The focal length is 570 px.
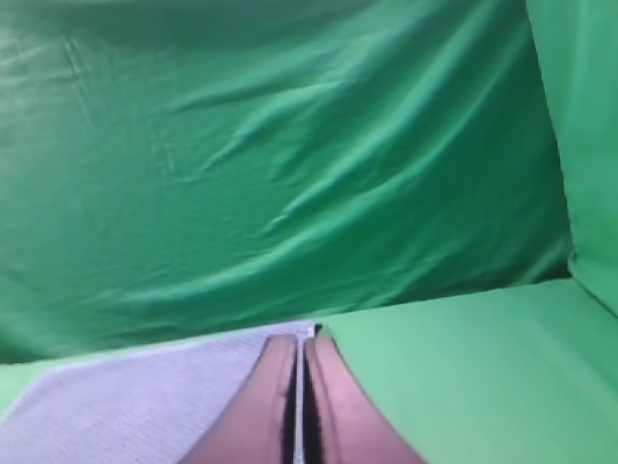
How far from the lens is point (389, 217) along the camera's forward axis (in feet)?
2.478

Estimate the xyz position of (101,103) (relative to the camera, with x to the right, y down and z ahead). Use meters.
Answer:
(-0.274, -0.170, 0.750)

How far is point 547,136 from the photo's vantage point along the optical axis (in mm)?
694

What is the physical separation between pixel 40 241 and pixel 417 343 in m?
0.555

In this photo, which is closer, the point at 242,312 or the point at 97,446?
the point at 97,446

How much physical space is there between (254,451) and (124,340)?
853mm

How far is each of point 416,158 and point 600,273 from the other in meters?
0.245

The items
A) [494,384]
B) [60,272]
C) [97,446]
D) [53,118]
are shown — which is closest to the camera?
[494,384]

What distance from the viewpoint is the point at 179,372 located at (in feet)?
2.363

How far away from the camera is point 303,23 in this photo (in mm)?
685

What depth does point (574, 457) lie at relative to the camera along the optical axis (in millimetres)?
462

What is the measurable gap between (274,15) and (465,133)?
273mm

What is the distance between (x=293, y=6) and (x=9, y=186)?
0.472 meters

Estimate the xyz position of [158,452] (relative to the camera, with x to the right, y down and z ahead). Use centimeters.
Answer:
(-15.1, 22.2, 58.4)

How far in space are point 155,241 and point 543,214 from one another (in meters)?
0.519

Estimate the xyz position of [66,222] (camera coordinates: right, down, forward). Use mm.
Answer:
(-347, -14, 818)

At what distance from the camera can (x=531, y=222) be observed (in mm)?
736

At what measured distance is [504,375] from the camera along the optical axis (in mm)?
574

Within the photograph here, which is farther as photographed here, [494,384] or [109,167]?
[109,167]

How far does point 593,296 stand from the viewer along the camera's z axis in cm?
66.8

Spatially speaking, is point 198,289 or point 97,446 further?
point 198,289

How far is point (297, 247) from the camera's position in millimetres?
786

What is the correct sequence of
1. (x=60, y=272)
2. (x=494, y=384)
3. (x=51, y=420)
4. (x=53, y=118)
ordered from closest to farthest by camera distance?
(x=494, y=384)
(x=51, y=420)
(x=53, y=118)
(x=60, y=272)
